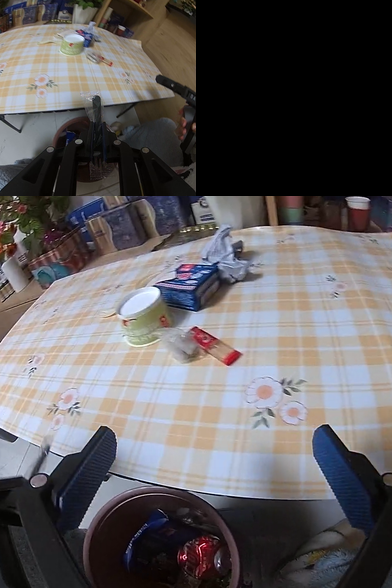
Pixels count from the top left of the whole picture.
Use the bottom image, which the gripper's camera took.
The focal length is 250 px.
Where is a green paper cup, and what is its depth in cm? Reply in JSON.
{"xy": [144, 319], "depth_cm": 32.7}
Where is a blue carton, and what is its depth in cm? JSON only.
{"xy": [189, 287], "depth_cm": 36.3}
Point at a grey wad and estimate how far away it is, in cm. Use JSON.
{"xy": [227, 257], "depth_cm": 41.8}
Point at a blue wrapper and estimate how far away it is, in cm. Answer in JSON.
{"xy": [150, 538], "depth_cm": 36.6}
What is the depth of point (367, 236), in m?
0.483
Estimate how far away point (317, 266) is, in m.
0.410
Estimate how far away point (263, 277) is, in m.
0.414
